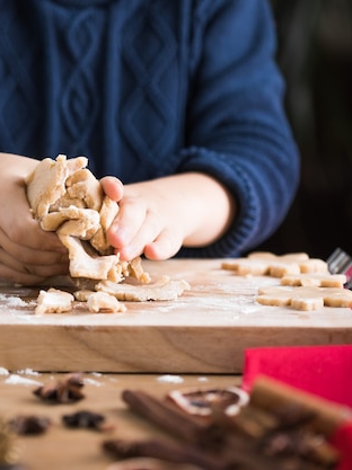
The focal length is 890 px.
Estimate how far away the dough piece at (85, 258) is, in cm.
103.6
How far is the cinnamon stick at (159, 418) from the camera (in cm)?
71.1
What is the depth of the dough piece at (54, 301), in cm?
97.9
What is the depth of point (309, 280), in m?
1.136
